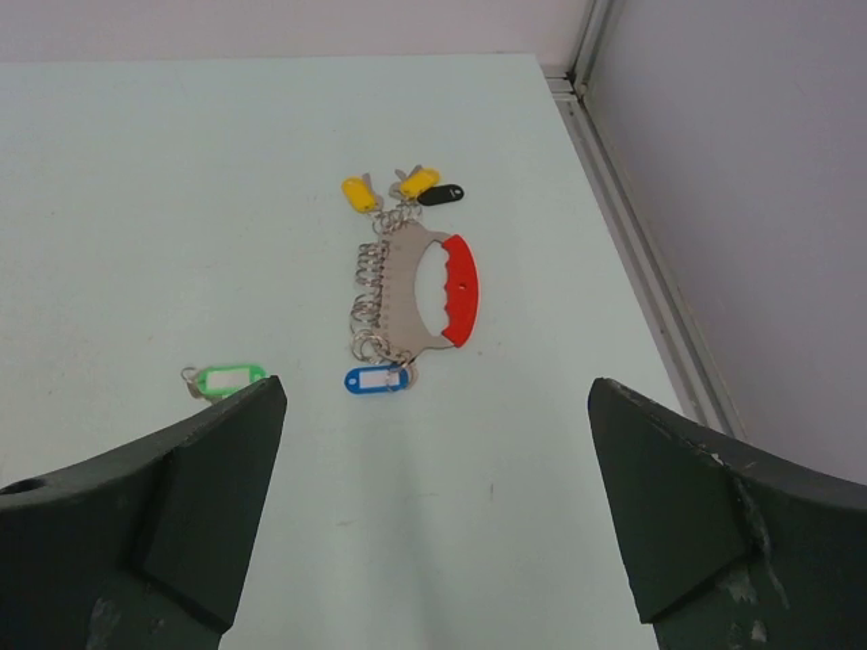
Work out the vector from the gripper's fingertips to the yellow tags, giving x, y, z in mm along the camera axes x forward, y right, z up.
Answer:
(352, -76, 143)
